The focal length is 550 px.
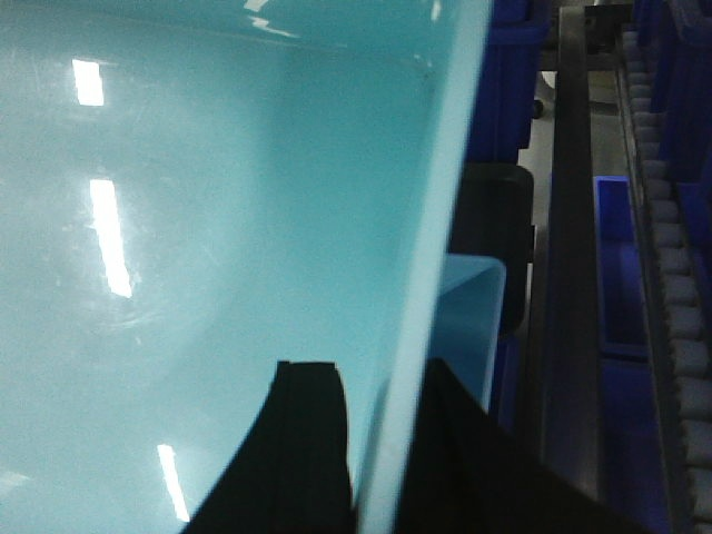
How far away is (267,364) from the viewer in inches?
6.92

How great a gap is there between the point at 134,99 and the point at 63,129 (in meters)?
0.026

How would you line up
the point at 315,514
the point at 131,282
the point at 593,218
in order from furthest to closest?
the point at 593,218 → the point at 131,282 → the point at 315,514

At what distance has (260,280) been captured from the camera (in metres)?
0.184

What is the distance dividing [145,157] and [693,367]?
0.426m

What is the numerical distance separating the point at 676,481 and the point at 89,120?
411 mm

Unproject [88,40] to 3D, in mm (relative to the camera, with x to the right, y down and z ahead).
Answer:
(-96, -75, 201)

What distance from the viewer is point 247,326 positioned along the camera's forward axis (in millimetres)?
179

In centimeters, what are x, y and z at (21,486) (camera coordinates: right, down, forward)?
(-10.4, 7.4, 17.2)

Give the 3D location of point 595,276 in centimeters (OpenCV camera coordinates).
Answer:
(19.8, 2.3, 45.8)

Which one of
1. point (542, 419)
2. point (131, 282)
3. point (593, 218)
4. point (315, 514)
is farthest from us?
point (593, 218)

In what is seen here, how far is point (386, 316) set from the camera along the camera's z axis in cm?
17.2

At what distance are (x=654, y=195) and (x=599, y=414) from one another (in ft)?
0.988

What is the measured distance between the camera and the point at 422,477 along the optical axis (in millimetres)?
80

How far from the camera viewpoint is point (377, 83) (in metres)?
0.197

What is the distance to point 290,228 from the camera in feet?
0.618

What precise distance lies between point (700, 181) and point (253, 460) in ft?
1.984

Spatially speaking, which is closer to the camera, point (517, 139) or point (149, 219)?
point (149, 219)

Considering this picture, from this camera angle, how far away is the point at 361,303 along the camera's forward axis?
0.178 m

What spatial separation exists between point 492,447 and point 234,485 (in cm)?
3.6

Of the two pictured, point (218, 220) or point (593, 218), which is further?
point (593, 218)

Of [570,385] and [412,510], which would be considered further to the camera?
[570,385]

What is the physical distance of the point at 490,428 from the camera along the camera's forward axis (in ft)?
0.276
